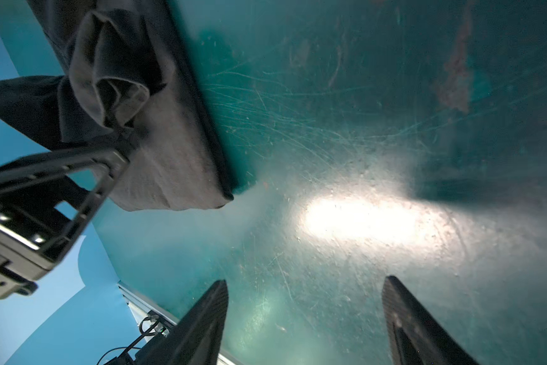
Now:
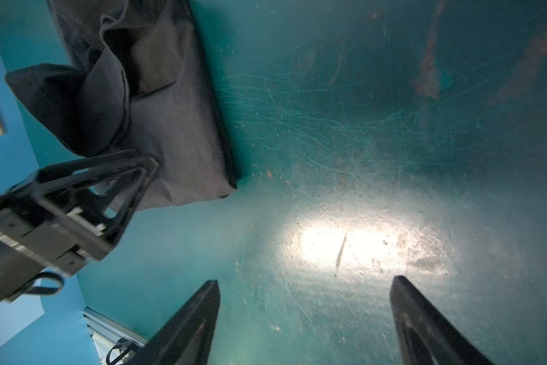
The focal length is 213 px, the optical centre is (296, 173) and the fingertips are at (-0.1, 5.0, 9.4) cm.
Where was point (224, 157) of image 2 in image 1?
[217, 168]
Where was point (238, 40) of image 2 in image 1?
[220, 31]
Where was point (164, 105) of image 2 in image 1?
[147, 112]
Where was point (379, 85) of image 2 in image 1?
[390, 91]
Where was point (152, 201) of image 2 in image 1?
[151, 205]
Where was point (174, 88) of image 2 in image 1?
[154, 94]
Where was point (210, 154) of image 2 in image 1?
[201, 166]
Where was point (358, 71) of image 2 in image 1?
[363, 72]
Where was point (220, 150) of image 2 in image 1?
[211, 161]
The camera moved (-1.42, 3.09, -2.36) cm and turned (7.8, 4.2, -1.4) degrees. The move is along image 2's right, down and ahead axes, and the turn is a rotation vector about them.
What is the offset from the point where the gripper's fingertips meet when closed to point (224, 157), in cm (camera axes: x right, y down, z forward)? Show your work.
In image 1: (217, 168)
Lens distortion: small
With the camera's turn undone = (217, 168) rotated by (-7.8, -4.2, 1.4) degrees = (198, 195)
Parallax in y = 195 − 157 = 38 px
Pixels from centre = 195 − 173 = 22 px
Depth = (focal length × move down − pixels from centre × move ahead) / parallax = (213 × 3.09 − 22 × (-2.36)) / 38 = (658.17 − (-51.92)) / 38 = 710.09 / 38 = 18.7 cm
Right of the camera = (x − centre x) × depth / focal length = (224 − 296) × 18.7 / 213 = -6.3 cm
Down from the camera = (y − centre y) × depth / focal length = (157 − 173) × 18.7 / 213 = -1.4 cm
Offset = (right, down, depth) − fingertips = (-6.3, -1.4, 18.7) − (-0.1, 5.0, 9.4) = (-6.2, -6.4, 9.3) cm
Between the fingers? no
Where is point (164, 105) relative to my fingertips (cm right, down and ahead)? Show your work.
In image 1: (147, 112)
Lens distortion: small
With the camera's turn undone = (147, 112) rotated by (-7.8, -4.2, 1.4) degrees = (129, 136)
Parallax in x = 129 − 164 = -35 px
Pixels from centre = 129 − 296 = -167 px
Depth = (focal length × move right − pixels from centre × move ahead) / parallax = (213 × (-1.42) − (-167) × (-2.36)) / (-35) = (-302.46 − 394.12) / (-35) = -696.58 / (-35) = 19.9 cm
Right of the camera ≈ -12.4 cm
Down from the camera ≈ -5.9 cm
Offset = (right, down, depth) − fingertips = (-12.4, -5.9, 19.9) − (-0.1, 5.0, 9.4) = (-12.3, -10.9, 10.5) cm
Between the fingers? no
